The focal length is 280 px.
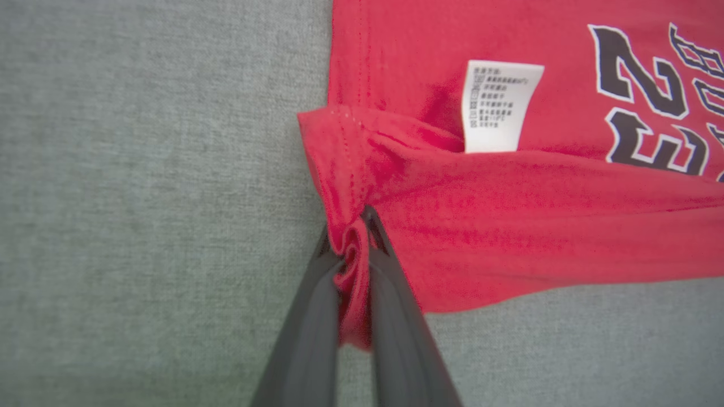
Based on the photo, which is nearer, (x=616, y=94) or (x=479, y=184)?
(x=479, y=184)

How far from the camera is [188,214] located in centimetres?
9.5

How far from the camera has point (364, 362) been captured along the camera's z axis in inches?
3.98

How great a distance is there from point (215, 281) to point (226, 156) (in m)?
0.044

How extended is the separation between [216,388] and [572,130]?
0.179 m

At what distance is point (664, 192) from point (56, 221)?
0.823 ft

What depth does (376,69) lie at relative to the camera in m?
0.115

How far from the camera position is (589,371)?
0.396 feet

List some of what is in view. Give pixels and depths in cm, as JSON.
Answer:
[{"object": "white care label", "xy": [498, 105], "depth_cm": 10.3}]

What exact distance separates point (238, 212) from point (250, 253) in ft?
0.050

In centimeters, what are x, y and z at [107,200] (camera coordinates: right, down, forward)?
(-8.5, 0.2, 9.1)

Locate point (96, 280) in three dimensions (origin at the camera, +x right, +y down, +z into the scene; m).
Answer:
(-0.087, 0.028, 0.088)

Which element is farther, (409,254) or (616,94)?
(616,94)

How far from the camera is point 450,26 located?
125 mm

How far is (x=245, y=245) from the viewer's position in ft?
0.320

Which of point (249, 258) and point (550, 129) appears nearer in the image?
point (249, 258)

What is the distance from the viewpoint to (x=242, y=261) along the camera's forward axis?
0.318ft

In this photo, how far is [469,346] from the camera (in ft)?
0.361
